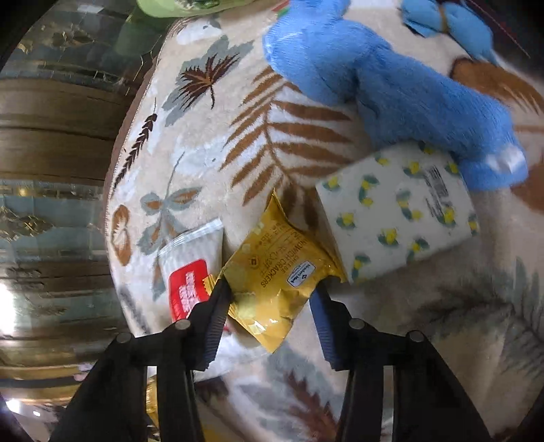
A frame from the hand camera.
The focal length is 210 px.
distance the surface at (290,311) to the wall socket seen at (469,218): No wall socket visible.
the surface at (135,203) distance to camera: 28.9 centimeters.
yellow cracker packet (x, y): (275,272)
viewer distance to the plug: Not in the image.
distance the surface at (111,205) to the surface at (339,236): 50.4 centimeters.
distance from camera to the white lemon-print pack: 8.5 centimeters.
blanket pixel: (211,163)
